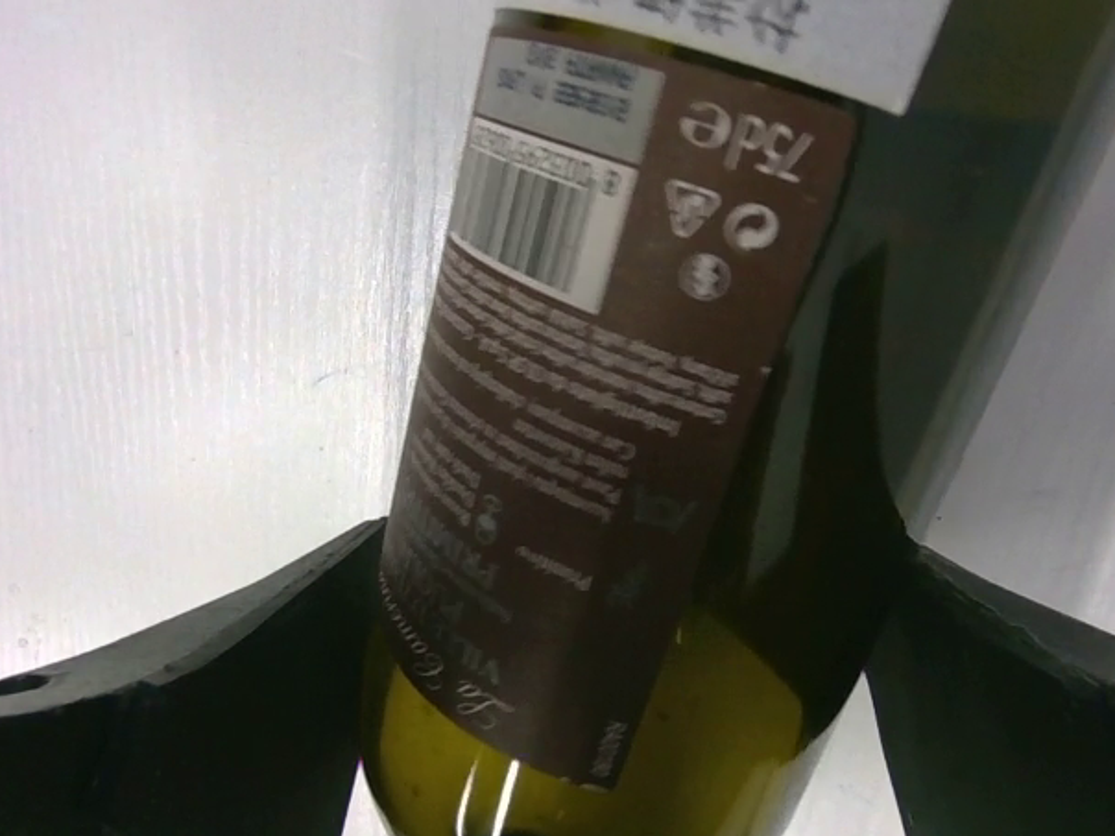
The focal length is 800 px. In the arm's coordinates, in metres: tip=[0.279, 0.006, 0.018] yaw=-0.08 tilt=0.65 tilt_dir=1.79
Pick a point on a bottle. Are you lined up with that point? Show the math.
Bottle: at (744, 220)
Going straight down, the gripper lands at: (620, 535)
Offset right in the picture ≈ 0.026 m
Offset up in the picture ≈ 0.056 m
Picture right, in the arm's axes = (cos(yaw), sin(yaw)) = (cos(-0.08), sin(-0.08)) = (0.997, -0.080)
Picture up, in the arm's axes = (-sin(yaw), cos(yaw)) = (0.080, 0.997)
Move = offset right × picture right + offset up × picture up = 0.026 × (0.997, -0.080) + 0.056 × (0.080, 0.997) = (0.030, 0.054) m
New position = tip + move = (0.279, 0.006) + (0.030, 0.054) = (0.309, 0.060) m
Distance to move = √(0.030² + 0.054²) = 0.062 m
Lined up (within 0.02 m)? 0.062 ≥ 0.02, so no
